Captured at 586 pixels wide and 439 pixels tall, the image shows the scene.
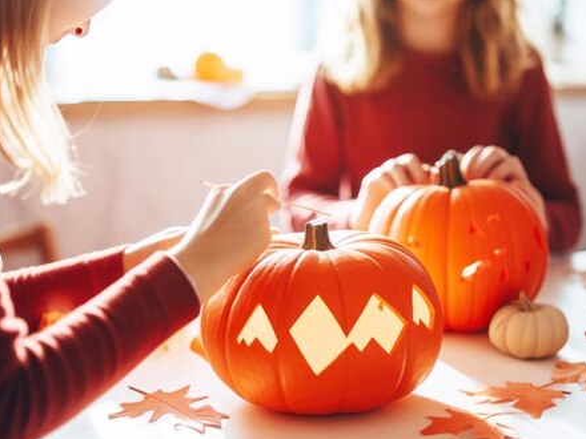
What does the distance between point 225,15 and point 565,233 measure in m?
1.52

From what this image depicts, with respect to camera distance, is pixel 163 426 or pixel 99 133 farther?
pixel 99 133

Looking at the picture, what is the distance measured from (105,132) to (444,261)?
1.33 meters

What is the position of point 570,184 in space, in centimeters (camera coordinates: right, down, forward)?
(55, -7, 161)

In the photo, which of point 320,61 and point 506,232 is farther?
point 320,61

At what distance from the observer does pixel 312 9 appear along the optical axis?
2749 millimetres

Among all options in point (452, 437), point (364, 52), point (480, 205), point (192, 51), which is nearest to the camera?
point (452, 437)

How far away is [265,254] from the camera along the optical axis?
843 mm

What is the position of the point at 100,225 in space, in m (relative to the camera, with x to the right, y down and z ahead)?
(-0.51, 0.02, 2.19)

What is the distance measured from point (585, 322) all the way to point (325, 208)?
0.56 meters

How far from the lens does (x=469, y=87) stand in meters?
1.65

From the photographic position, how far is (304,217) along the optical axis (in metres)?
1.54

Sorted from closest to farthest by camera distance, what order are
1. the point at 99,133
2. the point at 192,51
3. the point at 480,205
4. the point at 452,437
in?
1. the point at 452,437
2. the point at 480,205
3. the point at 99,133
4. the point at 192,51

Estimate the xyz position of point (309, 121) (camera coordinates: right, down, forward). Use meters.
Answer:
(0.03, -0.20, 1.71)

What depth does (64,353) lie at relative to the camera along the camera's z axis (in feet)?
2.08

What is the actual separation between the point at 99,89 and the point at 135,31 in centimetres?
30

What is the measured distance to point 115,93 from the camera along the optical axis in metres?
2.18

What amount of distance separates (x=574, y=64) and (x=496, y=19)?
169 centimetres

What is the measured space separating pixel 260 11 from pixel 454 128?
1190 millimetres

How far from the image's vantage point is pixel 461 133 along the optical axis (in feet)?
5.46

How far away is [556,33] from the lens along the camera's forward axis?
3.09 meters

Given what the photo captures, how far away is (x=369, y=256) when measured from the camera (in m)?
0.82

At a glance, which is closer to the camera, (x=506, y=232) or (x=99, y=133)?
(x=506, y=232)
